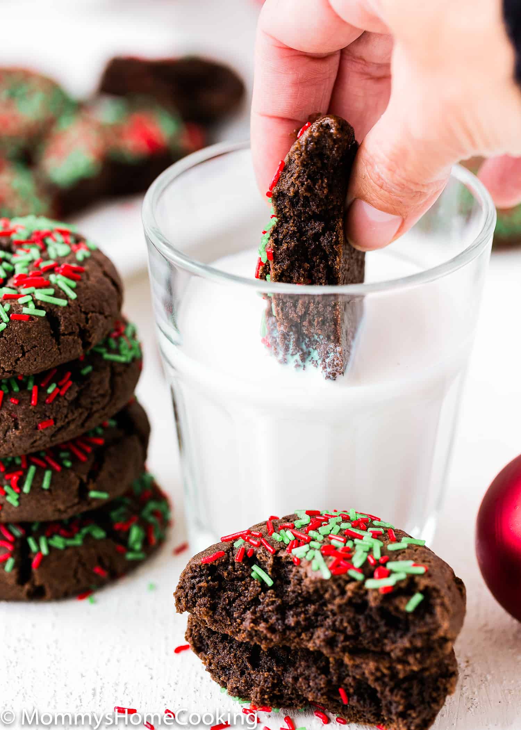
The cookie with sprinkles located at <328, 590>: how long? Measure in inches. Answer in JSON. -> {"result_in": 2.4}
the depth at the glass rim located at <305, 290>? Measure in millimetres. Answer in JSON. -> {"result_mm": 275}
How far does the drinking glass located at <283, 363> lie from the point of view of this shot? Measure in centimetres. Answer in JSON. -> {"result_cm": 29.6}
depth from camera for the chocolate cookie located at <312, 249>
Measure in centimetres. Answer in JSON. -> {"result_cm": 29.0}
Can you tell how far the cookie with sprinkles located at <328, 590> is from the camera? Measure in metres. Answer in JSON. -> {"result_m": 0.263}
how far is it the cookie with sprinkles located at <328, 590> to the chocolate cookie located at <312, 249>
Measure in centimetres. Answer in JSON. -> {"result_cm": 8.1}
